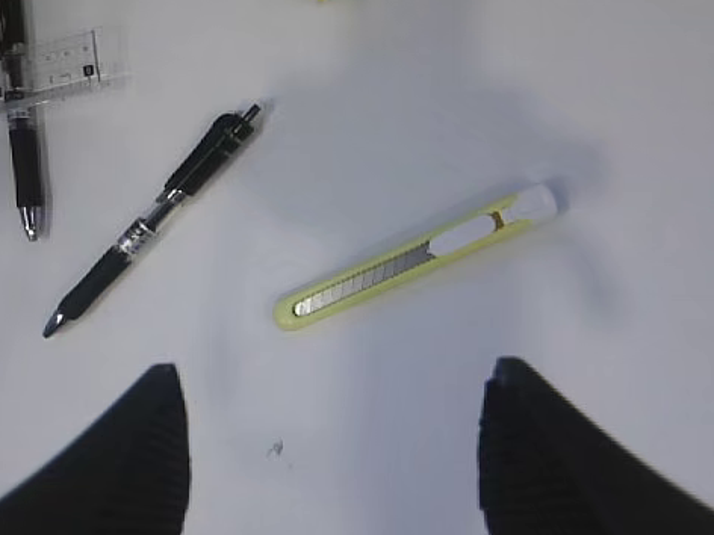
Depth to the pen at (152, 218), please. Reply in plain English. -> From the lens, the pen at (152, 218) is about 33.5 cm away.
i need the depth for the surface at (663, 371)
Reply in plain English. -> From where the picture was taken, the surface at (663, 371) is about 29.3 cm away.
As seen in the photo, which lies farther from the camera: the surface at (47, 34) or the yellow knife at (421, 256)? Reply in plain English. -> In terms of distance to the camera, between the surface at (47, 34) and the yellow knife at (421, 256) the larger belongs to the surface at (47, 34).
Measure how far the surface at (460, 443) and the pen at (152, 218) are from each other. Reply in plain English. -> Measured point to point, the surface at (460, 443) and the pen at (152, 218) are 16.7 cm apart.
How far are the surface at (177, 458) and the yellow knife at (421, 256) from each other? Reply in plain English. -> The actual distance between the surface at (177, 458) and the yellow knife at (421, 256) is close to 20.4 cm.
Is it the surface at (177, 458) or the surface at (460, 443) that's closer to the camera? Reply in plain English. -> In the depth comparison of the surface at (177, 458) and the surface at (460, 443), the closer one is the surface at (177, 458).
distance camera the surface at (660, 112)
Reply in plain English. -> The surface at (660, 112) has a depth from the camera of 29.4 cm.
